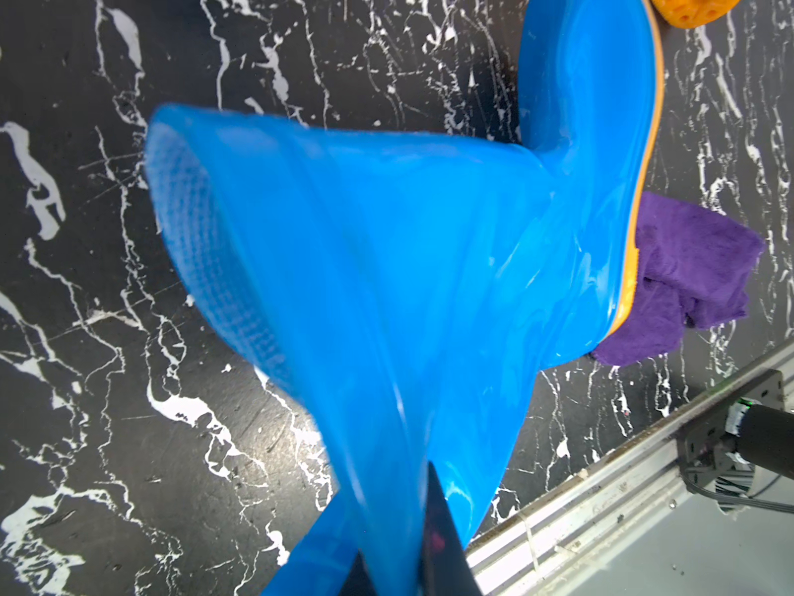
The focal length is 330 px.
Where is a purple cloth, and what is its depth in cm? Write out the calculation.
Position in the image: (700, 251)
Opposite edges: (664, 353), (708, 210)
Size in pixels = sqrt((708 - 664)^2 + (353 - 210)^2) = 150 px
Physical size ≈ 13.2 cm
Depth = focal length * physical size / size in pixels = 330 * 13.2 / 150 = 29.0 cm
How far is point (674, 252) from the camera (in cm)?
29.8
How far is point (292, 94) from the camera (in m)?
0.204
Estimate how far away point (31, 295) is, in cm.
16.5
